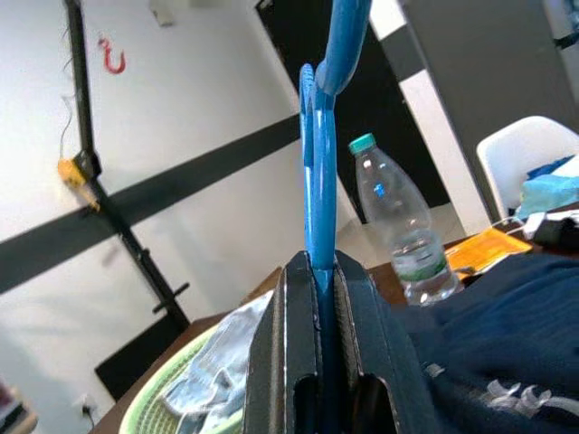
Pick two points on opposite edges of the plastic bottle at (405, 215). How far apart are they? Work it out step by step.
Physical size: about 7.7 cm
Endpoints: (375, 231), (426, 205)
Size in pixels = sqrt((426 - 375)^2 + (231 - 205)^2) = 57 px
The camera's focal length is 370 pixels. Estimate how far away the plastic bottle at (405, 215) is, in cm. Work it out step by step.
Distance = focal length * physical size / size in pixels = 370 * 7.7 / 57 = 50.0 cm
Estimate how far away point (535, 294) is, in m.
0.310
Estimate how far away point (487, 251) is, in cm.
61.7
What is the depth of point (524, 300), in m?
0.307
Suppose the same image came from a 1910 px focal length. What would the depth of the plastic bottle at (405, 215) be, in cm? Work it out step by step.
Distance = focal length * physical size / size in pixels = 1910 * 7.7 / 57 = 258.0 cm
